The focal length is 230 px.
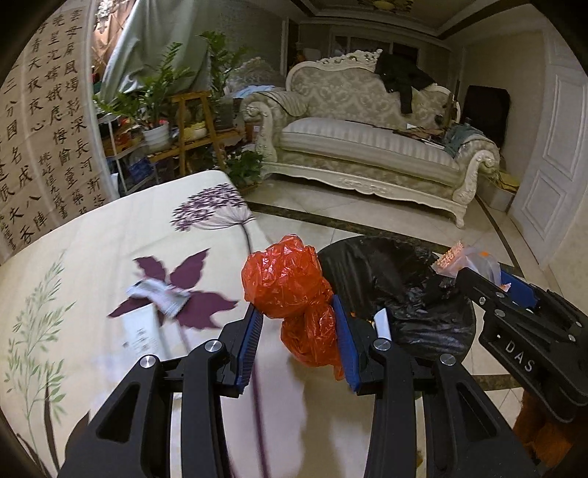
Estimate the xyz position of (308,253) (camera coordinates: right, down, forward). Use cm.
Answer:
(0.6, 0.3, 11.5)

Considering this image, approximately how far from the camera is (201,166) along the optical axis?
4.051 feet

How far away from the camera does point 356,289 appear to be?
358mm

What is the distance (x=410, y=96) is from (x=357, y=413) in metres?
2.09

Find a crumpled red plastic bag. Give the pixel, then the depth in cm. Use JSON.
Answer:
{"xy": [290, 283], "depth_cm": 10.2}

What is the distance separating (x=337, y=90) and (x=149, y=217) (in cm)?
195.6

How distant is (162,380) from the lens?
0.193 ft

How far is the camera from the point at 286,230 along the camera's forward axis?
1.28 meters

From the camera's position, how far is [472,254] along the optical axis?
0.15 m

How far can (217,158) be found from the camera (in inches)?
46.91

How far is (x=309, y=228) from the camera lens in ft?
4.28

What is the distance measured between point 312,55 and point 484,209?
457.8cm

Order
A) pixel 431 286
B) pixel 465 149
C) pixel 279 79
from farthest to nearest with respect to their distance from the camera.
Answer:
pixel 279 79, pixel 465 149, pixel 431 286

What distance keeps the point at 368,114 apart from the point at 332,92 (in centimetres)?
37.3

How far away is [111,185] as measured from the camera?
76.8cm

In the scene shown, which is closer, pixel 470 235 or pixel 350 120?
pixel 470 235

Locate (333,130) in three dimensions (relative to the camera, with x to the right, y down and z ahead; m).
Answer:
(0.239, -0.763, 1.320)

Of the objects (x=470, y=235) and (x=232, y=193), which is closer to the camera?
(x=232, y=193)
